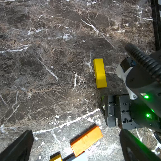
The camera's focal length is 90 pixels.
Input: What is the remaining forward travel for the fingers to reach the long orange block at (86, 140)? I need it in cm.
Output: 9.3 centimeters.
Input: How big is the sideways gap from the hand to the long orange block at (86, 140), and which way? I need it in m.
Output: Right 0.030 meters.
